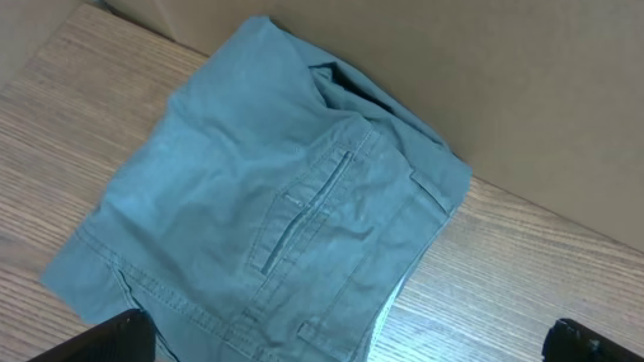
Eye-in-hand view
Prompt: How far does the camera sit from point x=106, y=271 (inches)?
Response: 12.2 in.

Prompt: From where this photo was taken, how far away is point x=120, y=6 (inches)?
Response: 18.7 in.

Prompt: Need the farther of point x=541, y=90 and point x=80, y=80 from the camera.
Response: Point x=80, y=80.

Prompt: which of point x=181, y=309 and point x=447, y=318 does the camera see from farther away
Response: Point x=447, y=318.

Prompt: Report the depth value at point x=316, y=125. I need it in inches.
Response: 14.2 in.

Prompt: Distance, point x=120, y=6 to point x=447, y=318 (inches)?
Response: 19.2 in.

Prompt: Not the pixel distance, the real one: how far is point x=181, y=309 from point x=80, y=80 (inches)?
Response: 11.6 in.

